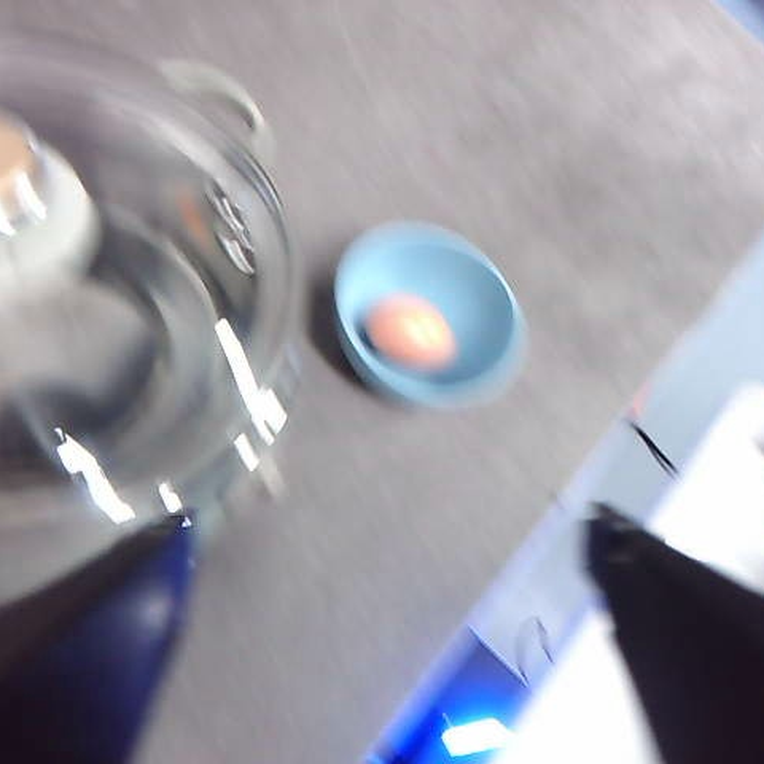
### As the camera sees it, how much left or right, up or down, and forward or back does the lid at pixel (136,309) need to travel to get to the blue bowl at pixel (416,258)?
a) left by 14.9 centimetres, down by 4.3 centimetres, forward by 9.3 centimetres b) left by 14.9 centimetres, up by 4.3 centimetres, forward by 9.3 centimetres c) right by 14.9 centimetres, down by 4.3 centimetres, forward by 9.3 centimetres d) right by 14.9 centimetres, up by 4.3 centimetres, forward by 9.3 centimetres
d

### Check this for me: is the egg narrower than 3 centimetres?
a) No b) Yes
a

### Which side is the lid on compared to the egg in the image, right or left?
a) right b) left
b

